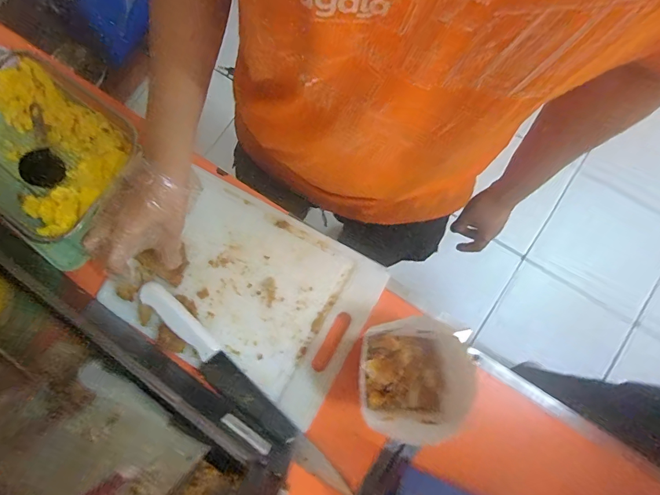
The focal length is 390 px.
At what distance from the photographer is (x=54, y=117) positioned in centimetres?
56.1

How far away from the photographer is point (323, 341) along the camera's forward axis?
519 mm

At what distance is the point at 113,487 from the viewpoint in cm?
43.5

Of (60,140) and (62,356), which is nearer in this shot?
(62,356)

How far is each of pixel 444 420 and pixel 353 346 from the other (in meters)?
0.13

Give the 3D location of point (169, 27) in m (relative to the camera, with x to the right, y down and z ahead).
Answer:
(-0.165, -0.225, 0.378)

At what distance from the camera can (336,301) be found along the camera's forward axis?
1.743 feet

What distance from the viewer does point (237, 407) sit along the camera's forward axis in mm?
487

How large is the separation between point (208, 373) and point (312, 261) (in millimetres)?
205

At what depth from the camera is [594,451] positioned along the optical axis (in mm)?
577

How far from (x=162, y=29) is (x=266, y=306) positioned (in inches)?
13.71

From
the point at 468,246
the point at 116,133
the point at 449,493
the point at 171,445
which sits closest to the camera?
the point at 449,493

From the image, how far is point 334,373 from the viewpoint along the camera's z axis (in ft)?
1.68

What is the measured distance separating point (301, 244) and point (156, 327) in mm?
234

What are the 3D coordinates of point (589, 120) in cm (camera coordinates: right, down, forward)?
(28.3, -13.9, 45.8)

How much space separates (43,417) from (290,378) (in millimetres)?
312

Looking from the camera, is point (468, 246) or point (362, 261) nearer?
point (362, 261)

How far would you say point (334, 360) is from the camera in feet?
1.69

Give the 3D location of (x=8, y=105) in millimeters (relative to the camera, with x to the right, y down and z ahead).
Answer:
(-497, -220, 546)

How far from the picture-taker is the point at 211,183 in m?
0.55

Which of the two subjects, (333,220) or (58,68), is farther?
(333,220)

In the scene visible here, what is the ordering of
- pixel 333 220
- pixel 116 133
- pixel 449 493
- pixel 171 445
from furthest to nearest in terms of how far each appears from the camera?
pixel 333 220 → pixel 116 133 → pixel 171 445 → pixel 449 493

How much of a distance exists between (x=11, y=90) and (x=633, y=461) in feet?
3.34
